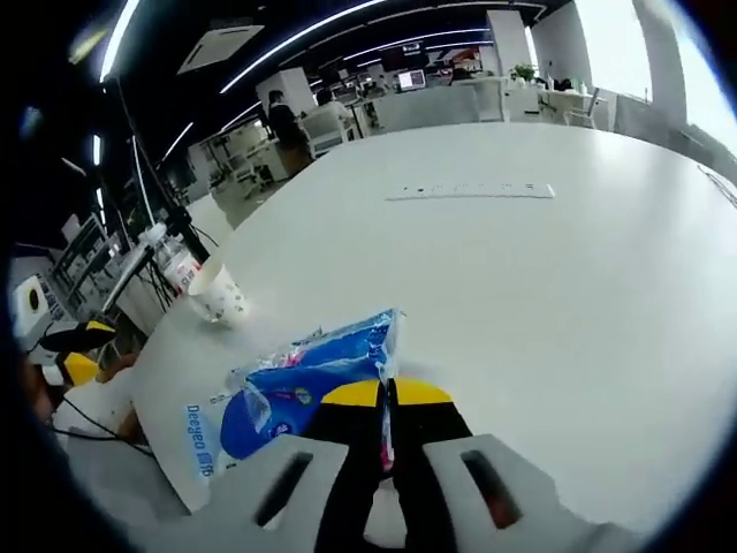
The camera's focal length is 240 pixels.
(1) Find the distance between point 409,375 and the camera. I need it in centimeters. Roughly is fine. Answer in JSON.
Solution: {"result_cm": 19}
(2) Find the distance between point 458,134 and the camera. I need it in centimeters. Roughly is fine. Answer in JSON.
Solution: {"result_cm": 66}
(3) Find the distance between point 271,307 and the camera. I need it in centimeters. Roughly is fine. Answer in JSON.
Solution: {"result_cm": 30}
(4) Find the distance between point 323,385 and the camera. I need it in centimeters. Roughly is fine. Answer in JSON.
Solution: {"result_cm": 14}
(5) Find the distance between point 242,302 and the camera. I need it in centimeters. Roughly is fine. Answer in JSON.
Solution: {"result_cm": 29}
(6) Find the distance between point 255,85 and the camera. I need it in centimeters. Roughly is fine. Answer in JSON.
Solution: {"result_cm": 366}
